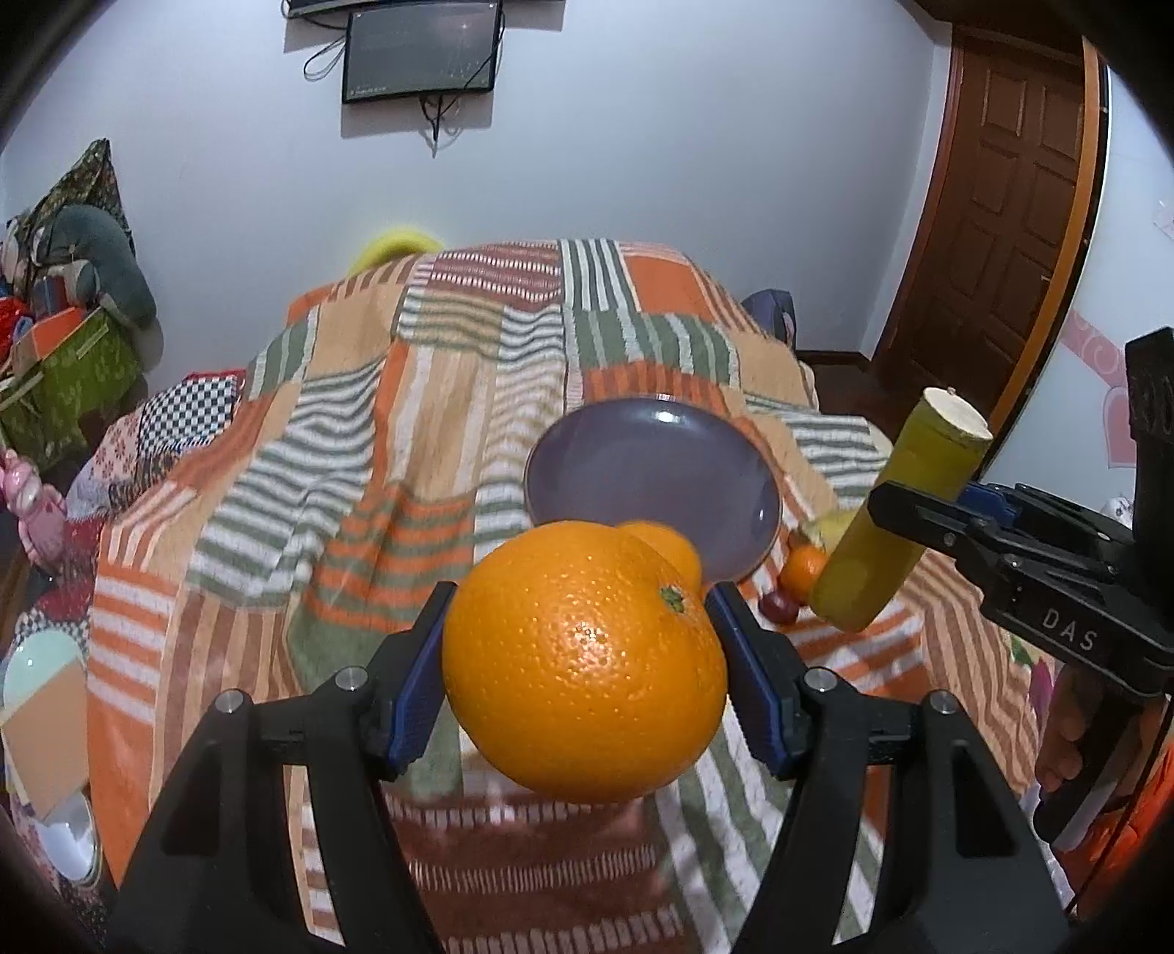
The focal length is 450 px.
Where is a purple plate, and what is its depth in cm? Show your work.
Pixel: (646, 470)
Edges: (539, 440), (779, 522)
Size in the image = sqrt((779 - 539)**2 + (522 - 440)**2) = 254 px
True size ~ 19.5 cm
Distance from the camera = focal length * true size / size in the image = 450 * 19.5 / 254 = 34.5 cm
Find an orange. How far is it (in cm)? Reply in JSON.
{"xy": [584, 668], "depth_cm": 7.2}
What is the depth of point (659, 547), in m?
0.231
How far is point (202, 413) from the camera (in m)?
0.554
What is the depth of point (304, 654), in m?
0.188
